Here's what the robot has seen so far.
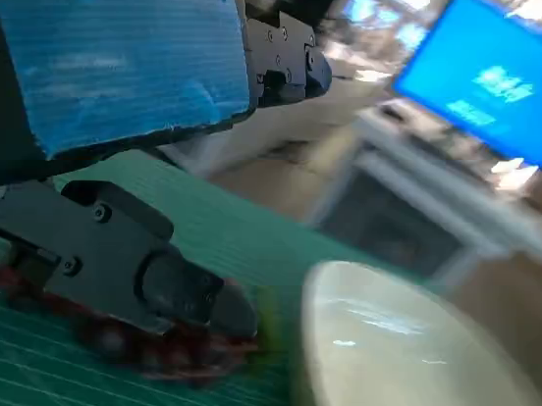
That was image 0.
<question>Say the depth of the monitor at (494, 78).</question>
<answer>123.5 cm</answer>
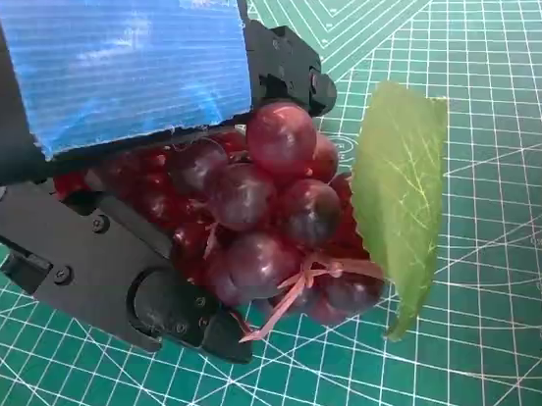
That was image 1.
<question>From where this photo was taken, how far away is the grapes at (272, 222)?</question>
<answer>10.3 cm</answer>
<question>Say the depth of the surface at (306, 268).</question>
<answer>10.3 cm</answer>
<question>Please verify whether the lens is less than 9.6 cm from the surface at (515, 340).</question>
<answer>No</answer>
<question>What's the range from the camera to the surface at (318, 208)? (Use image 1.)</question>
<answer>9.8 cm</answer>
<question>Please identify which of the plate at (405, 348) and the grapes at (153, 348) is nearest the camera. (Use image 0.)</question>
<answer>The grapes</answer>
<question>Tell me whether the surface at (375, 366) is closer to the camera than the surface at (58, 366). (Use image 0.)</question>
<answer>No</answer>
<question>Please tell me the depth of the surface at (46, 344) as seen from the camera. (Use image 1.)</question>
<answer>14.2 cm</answer>
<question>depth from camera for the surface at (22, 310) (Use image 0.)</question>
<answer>22.0 cm</answer>
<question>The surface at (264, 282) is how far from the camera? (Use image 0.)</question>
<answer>37.4 cm</answer>
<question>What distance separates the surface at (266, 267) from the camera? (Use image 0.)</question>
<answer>39.8 cm</answer>
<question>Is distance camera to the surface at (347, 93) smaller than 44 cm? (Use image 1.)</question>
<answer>Yes</answer>
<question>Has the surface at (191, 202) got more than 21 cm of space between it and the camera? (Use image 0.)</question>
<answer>Yes</answer>
